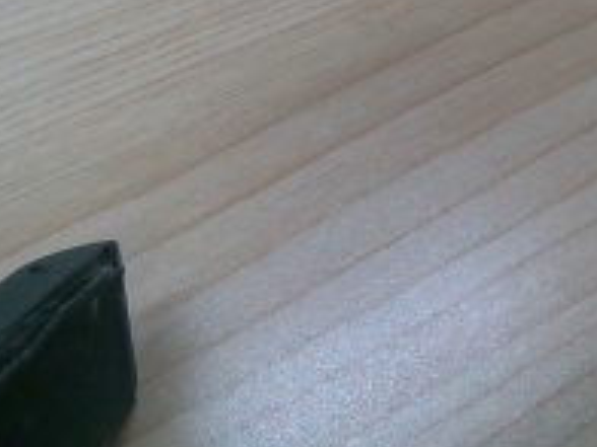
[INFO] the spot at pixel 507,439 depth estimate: 3.8 inches.
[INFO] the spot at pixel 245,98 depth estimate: 5.1 inches.
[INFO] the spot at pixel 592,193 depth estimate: 4.4 inches.
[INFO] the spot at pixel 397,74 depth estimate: 5.0 inches.
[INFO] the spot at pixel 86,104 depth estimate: 5.2 inches.
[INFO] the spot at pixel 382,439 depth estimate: 3.9 inches.
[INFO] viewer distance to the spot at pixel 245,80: 5.2 inches.
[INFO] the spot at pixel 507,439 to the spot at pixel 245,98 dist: 3.0 inches.
